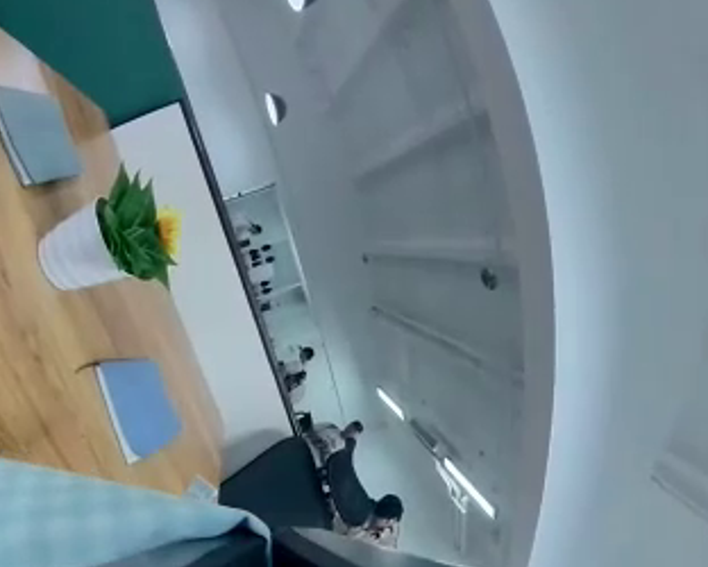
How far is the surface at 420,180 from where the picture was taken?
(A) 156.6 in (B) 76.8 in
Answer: (A)
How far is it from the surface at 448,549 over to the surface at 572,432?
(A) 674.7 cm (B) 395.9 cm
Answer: (B)
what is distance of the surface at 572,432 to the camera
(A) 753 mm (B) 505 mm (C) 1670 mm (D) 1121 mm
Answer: (C)
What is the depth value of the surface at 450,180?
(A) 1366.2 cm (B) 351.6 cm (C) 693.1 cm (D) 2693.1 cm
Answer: (B)
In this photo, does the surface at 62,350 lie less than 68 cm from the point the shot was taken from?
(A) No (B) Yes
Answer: (B)
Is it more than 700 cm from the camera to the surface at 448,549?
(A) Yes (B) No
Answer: (B)
